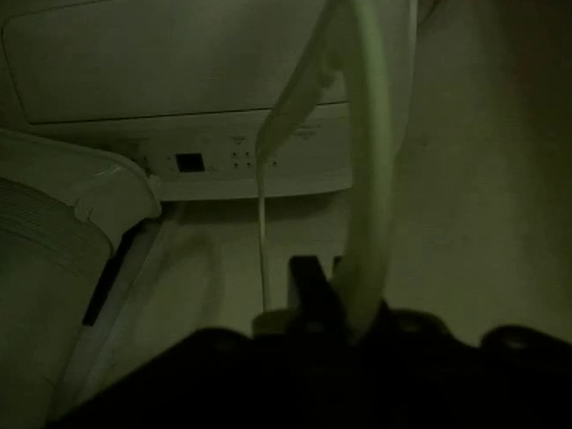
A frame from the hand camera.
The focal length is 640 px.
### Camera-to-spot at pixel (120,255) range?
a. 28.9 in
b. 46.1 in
a.

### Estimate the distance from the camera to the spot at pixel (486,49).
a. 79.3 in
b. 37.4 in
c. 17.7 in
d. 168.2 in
b.

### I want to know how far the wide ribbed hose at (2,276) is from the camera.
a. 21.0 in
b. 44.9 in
a.

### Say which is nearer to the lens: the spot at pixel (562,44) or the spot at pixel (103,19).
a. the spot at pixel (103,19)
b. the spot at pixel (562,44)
a.

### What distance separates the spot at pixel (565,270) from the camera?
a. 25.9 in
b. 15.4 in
a.

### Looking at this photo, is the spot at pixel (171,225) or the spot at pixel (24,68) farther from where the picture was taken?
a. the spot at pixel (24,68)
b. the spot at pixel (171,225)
b.

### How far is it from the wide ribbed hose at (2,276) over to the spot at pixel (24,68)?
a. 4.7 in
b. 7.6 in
b.

